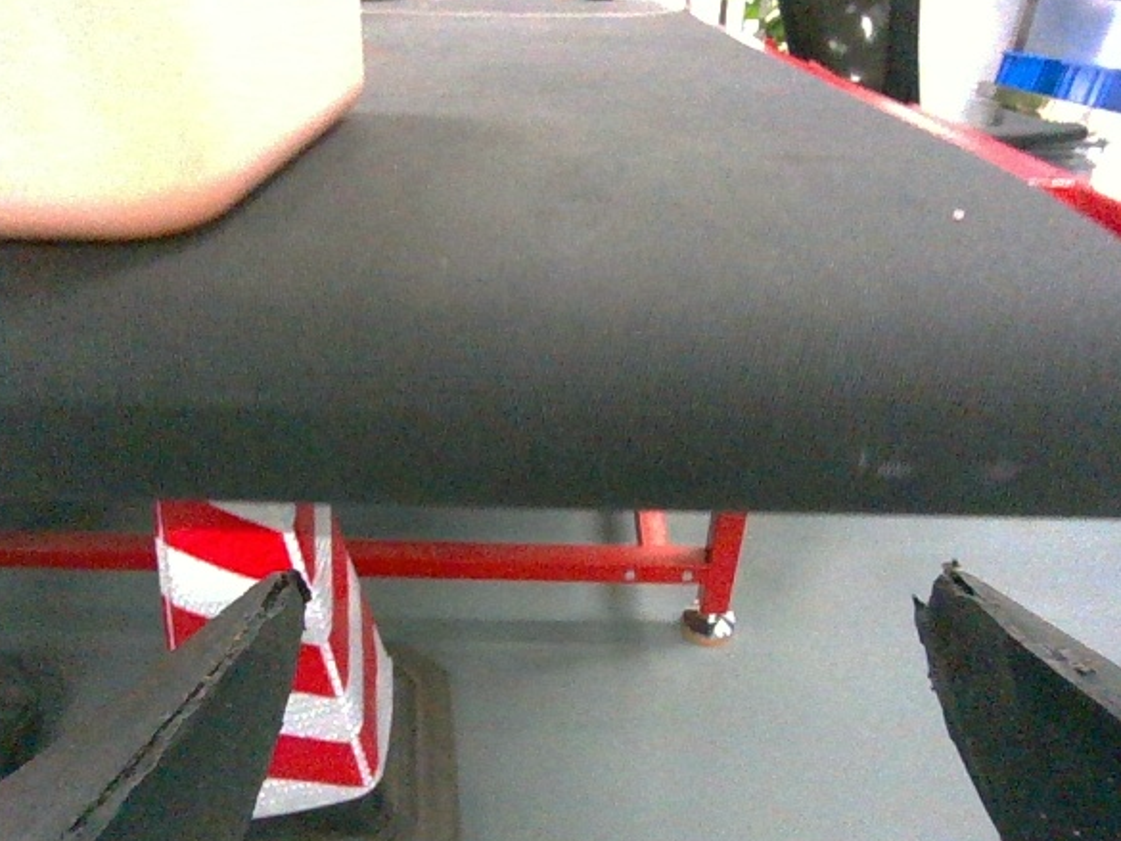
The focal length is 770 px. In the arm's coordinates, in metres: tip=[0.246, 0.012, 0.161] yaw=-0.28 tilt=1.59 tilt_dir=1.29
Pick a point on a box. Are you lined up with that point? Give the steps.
Box: at (127, 77)
Spot straight below the gripper: (596, 732)
Offset right in the image ≈ -0.136 m
Offset up in the image ≈ 0.176 m
Image right, in the arm's axes = (cos(yaw), sin(yaw)) = (cos(-0.28), sin(-0.28)) = (0.961, -0.276)
Image up, in the arm's axes = (-sin(yaw), cos(yaw)) = (0.276, 0.961)
Move = offset right · image right + offset up · image up = -0.136 · (0.961, -0.276) + 0.176 · (0.276, 0.961) = (-0.082, 0.207) m
New position = tip + move = (0.246, 0.012) + (-0.082, 0.207) = (0.164, 0.219) m
Length of the move = √((-0.082)² + 0.207²) = 0.223 m
Lined up (within 0.02 m)? 0.223 ≥ 0.02, so no
